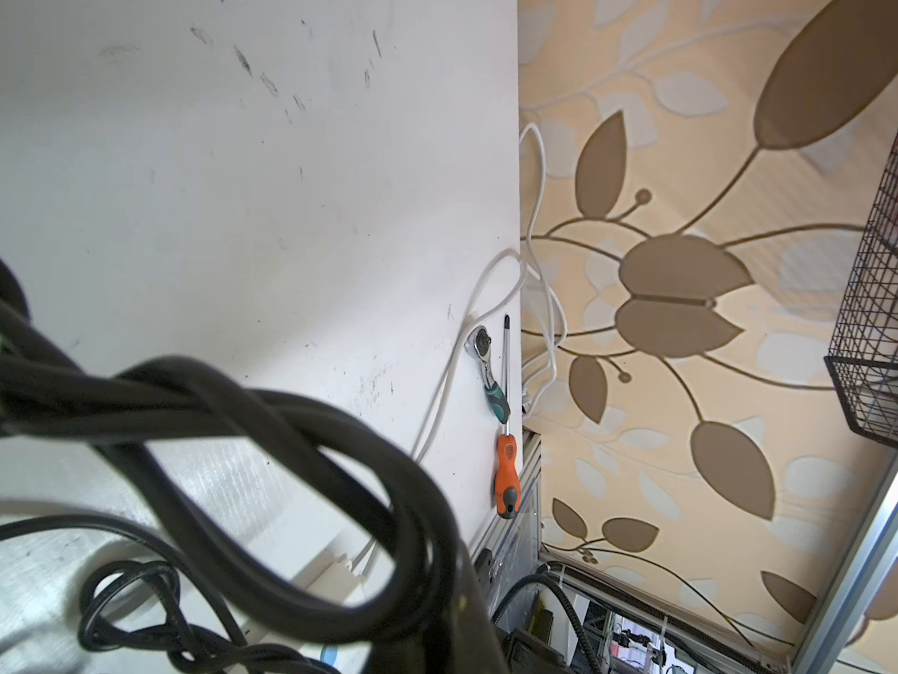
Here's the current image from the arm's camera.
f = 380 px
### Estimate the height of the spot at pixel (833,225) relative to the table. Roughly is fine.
About 287 millimeters

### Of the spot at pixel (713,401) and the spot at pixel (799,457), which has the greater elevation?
The spot at pixel (799,457)

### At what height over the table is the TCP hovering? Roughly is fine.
About 142 millimeters

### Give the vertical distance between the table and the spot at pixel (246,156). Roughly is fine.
About 0 millimeters

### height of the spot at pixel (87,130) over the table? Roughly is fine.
About 0 millimeters

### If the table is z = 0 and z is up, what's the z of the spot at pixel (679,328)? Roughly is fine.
About 176 millimeters

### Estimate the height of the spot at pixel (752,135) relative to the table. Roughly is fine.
About 210 millimeters

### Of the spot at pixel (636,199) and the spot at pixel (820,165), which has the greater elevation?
The spot at pixel (820,165)

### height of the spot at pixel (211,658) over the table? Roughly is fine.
About 29 millimeters

